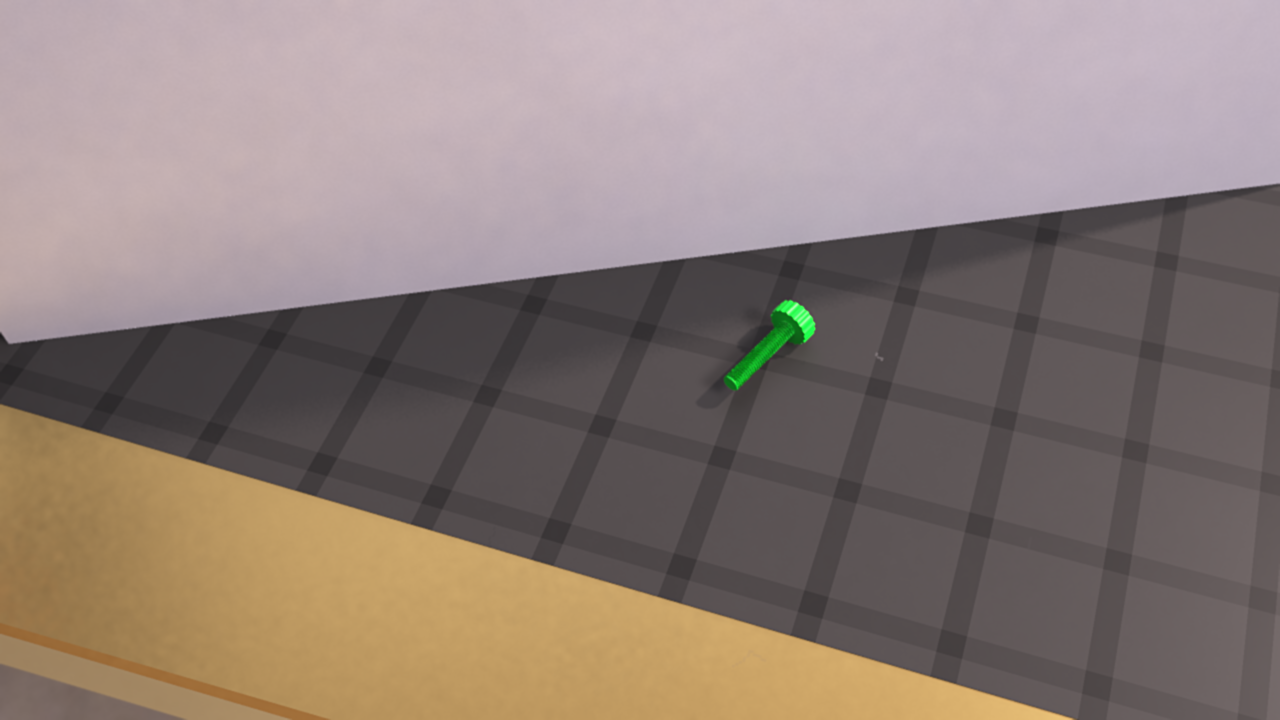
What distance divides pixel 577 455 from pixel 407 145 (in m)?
0.091

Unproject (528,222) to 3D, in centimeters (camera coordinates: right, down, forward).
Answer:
(-3.1, -3.8, 37.4)

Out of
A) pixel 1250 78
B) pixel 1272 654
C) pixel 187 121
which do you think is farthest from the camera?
pixel 1250 78

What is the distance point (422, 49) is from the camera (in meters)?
0.322

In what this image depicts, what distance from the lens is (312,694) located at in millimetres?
319

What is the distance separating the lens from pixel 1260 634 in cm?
31.4

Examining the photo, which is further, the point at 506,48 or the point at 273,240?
the point at 273,240

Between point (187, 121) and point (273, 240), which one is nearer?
point (187, 121)

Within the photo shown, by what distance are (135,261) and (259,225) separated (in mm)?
37

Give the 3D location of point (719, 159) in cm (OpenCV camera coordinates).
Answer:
(2.1, -5.4, 36.3)

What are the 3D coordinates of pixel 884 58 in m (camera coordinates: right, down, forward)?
(0.062, -0.076, 0.342)

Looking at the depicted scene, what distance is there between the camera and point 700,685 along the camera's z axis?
1.033 ft

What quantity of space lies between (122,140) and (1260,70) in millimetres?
295

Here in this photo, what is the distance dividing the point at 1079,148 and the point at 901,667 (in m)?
0.157

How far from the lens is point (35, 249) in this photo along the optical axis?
0.360 m

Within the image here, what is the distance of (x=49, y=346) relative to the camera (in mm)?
387

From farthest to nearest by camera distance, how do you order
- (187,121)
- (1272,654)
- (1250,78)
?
(1250,78) → (187,121) → (1272,654)

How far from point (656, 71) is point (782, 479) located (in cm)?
10.8

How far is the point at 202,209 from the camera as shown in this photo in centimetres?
35.6

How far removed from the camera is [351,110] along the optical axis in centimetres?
33.5

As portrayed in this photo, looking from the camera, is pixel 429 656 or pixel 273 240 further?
pixel 273 240

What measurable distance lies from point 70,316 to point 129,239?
0.126ft

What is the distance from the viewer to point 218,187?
35.0cm
